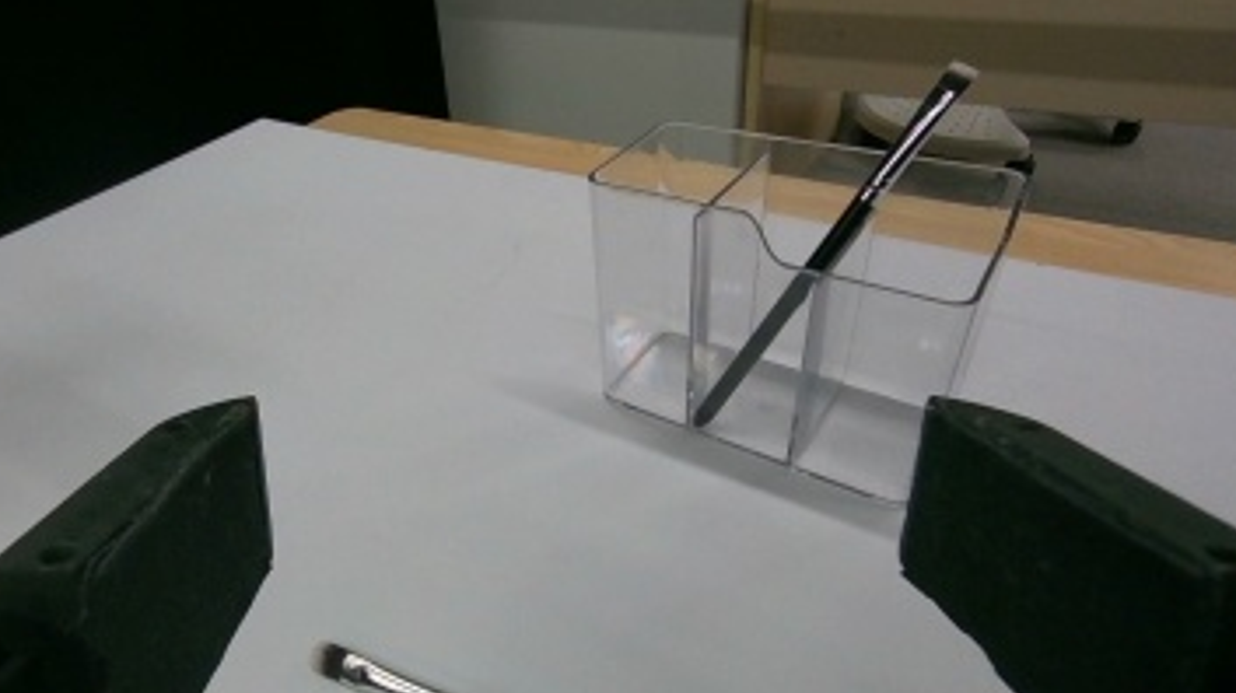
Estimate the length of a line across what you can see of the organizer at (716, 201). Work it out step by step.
True size ≈ 12.6 cm
Edge pixels: (594, 210), (970, 344)
Size in pixels = sqrt((970 - 594)^2 + (344 - 210)^2) = 399 px
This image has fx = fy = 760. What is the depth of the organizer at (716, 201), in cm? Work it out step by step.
Distance = focal length * true size / size in pixels = 760 * 12.6 / 399 = 24.0 cm
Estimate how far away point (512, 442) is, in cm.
31.3
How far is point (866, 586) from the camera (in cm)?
24.0
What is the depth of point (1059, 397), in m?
0.297
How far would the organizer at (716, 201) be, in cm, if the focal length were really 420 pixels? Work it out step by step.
Distance = focal length * true size / size in pixels = 420 * 12.6 / 399 = 13.3 cm
